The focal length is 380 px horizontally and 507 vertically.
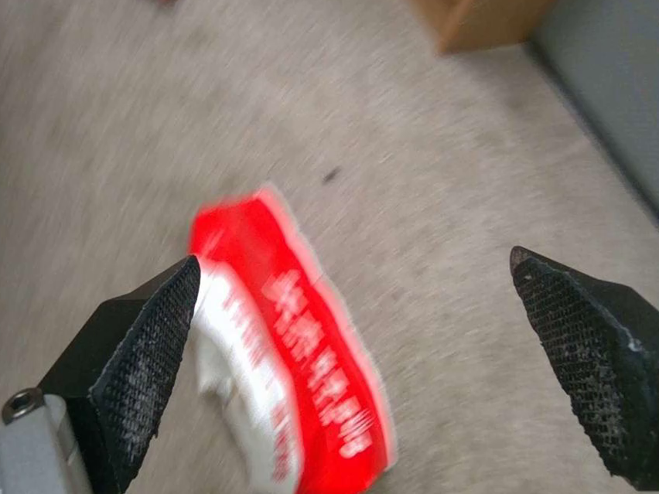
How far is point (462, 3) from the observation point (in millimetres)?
557

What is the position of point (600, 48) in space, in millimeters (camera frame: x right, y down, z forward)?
(471, -259, 662)

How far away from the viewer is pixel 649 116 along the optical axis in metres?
0.628

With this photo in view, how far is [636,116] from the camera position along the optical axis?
640mm

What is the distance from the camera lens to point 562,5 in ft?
2.277

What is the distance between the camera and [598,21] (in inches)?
25.92

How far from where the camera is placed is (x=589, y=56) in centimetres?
67.7

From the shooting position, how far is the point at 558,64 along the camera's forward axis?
2.357 ft

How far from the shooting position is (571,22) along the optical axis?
69.0 centimetres

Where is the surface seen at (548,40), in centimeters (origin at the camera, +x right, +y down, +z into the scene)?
(41.6, -29.4, 72.2)

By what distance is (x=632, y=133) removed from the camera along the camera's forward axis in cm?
64.7
